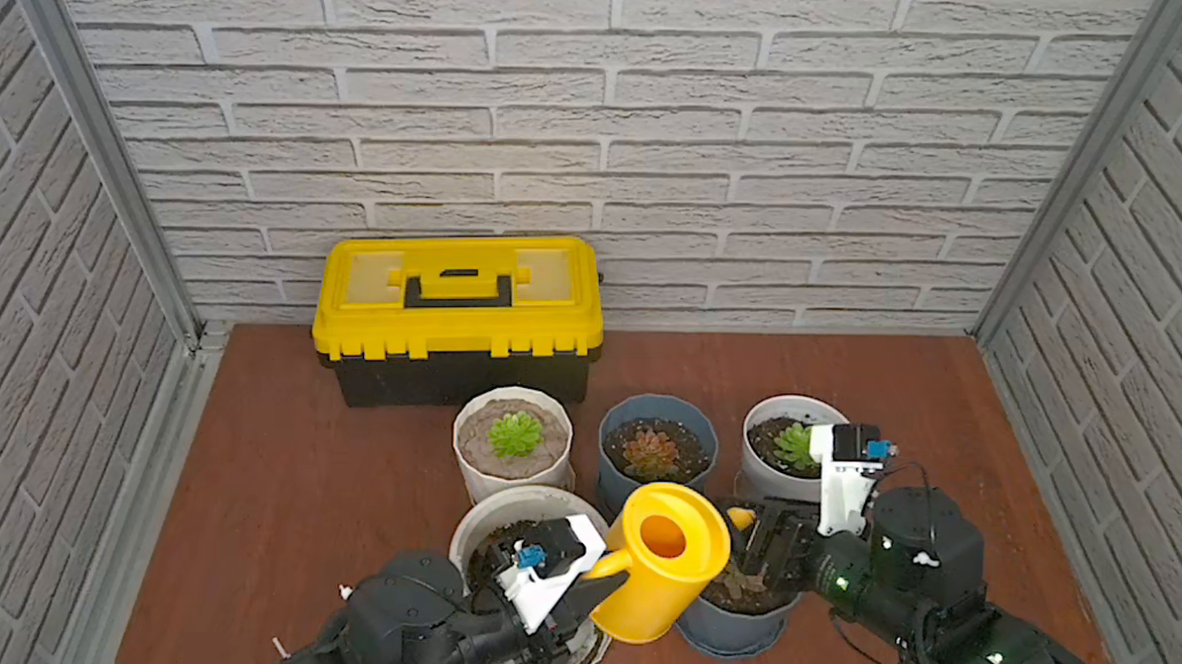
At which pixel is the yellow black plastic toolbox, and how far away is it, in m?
(402, 321), 1.017 m
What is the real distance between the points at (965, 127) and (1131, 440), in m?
0.417
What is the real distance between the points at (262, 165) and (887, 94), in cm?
76.7
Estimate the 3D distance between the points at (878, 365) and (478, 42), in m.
0.716
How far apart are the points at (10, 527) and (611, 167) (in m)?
0.792
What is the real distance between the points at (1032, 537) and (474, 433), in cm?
69.4
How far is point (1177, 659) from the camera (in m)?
0.889
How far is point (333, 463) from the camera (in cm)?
109.4
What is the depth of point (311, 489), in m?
1.056
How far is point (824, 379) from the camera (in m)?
1.185
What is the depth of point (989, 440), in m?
1.118
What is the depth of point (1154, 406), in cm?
92.2
